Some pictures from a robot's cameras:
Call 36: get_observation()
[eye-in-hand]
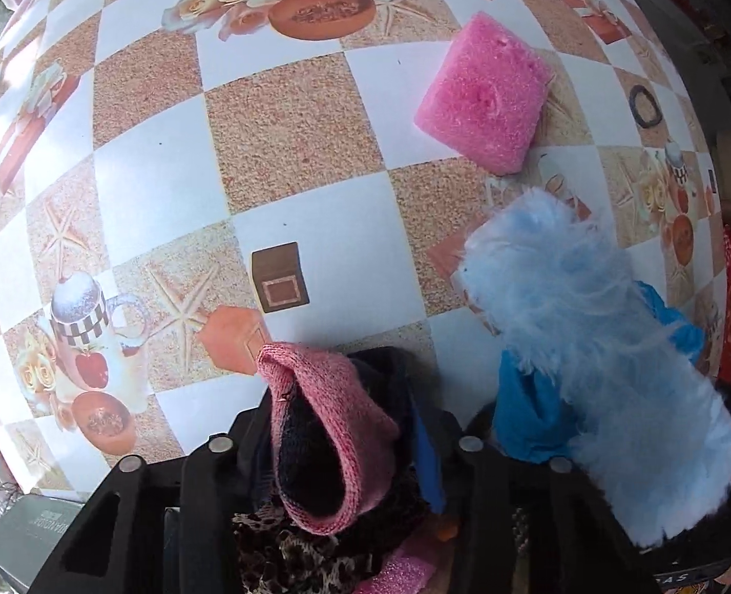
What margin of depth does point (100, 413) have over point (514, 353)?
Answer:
Approximately 2.6cm
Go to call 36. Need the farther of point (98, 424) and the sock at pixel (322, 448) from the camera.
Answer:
Point (98, 424)
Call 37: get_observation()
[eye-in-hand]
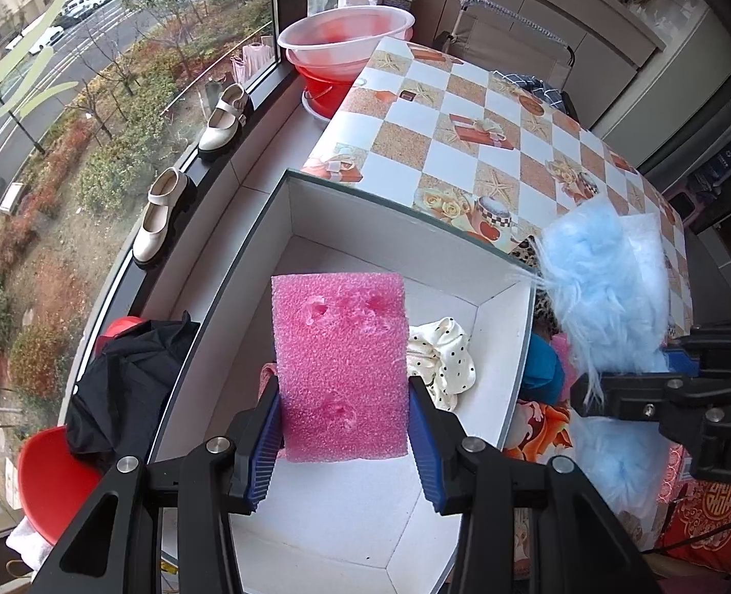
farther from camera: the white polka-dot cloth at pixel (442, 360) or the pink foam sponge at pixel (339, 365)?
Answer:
The white polka-dot cloth
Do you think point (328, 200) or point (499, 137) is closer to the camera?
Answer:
Point (328, 200)
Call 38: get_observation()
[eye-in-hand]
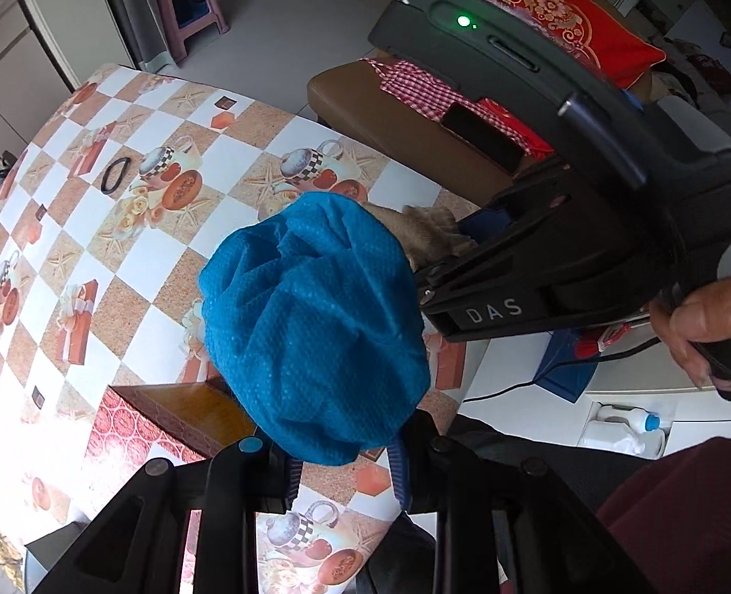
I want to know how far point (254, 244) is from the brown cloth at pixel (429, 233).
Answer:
Approximately 10.3cm
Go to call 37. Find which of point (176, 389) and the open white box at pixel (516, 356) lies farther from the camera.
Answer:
The open white box at pixel (516, 356)
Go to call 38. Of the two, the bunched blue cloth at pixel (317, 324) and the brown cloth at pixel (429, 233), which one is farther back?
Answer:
The brown cloth
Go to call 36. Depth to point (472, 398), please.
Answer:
Approximately 13.9cm
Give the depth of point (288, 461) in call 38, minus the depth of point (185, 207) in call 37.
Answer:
-58.7cm
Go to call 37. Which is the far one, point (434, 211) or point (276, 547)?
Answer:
Point (434, 211)
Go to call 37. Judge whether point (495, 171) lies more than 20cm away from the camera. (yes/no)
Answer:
Yes
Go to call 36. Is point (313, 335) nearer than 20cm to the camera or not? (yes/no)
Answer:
Yes
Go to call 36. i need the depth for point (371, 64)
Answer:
Approximately 11.3cm
